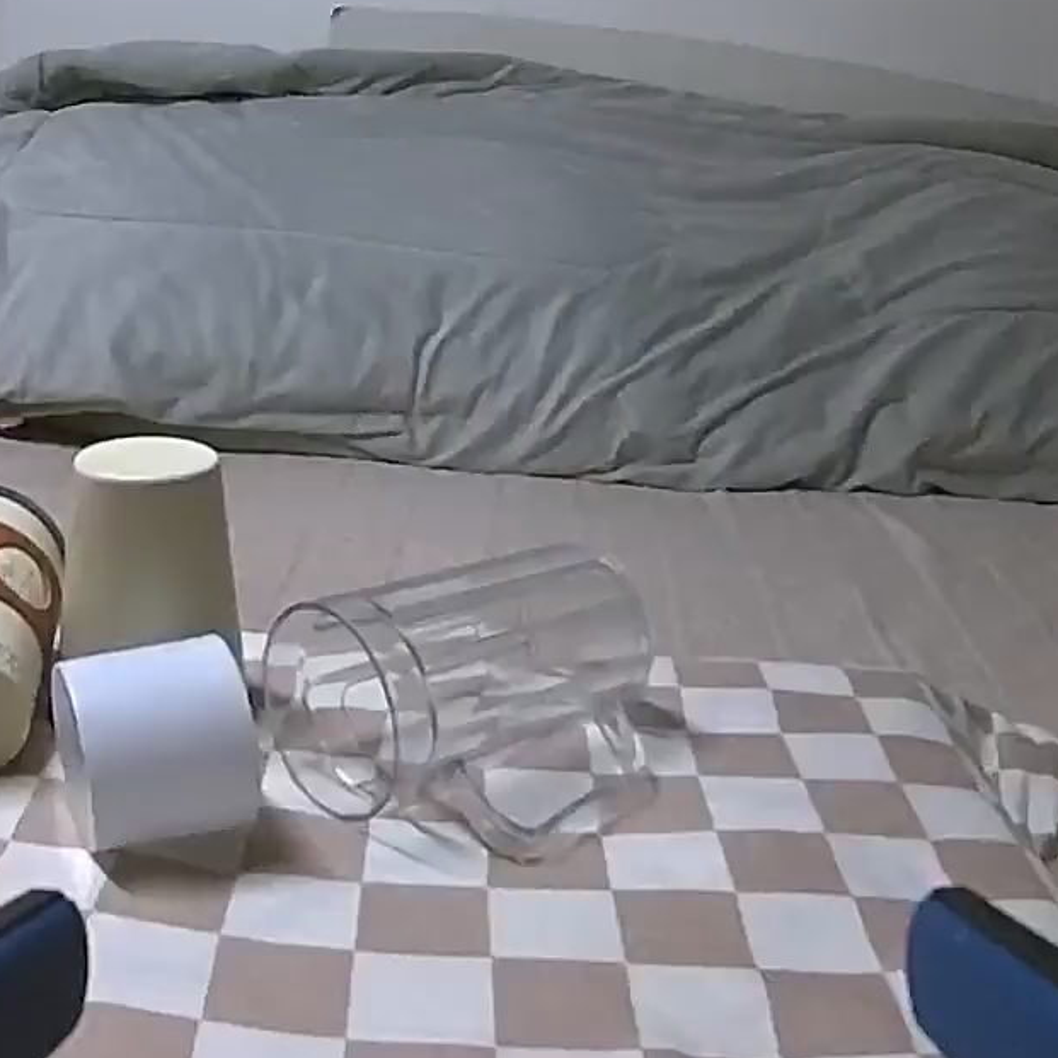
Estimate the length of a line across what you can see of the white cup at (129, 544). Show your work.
Real size ≈ 5.9 cm
Endpoints: (70, 548), (229, 538)
Size in the image = √((229 - 70)² + (548 - 538)²) = 159 px
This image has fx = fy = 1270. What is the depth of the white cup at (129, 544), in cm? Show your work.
Distance = focal length · real size / size in the image = 1270 · 5.9 / 159 = 47.1 cm
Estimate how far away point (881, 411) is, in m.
1.122
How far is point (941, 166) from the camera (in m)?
1.277
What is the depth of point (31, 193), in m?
1.084
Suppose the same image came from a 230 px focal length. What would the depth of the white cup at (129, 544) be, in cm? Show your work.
Distance = focal length · real size / size in the image = 230 · 5.9 / 159 = 8.5 cm
